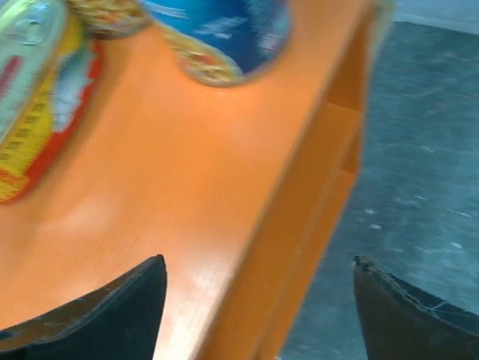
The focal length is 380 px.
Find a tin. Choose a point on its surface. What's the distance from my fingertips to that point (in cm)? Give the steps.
Where the fingertips would meet: at (258, 269), depth ≈ 14.9 cm
Tin: at (225, 33), depth ≈ 20.8 cm
Ahead = object depth − fingertip depth = 20.8 − 14.9 = 5.9 cm
Right of the fingertips ≈ -1.9 cm
Down from the fingertips ≈ -12.2 cm
Distance = √(ahead² + right² + down²) = √(5.9² + (-1.9)² + (-12.2)²) = 13.7 cm
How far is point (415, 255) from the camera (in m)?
0.532
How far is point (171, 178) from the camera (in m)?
0.246
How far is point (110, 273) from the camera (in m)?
0.239
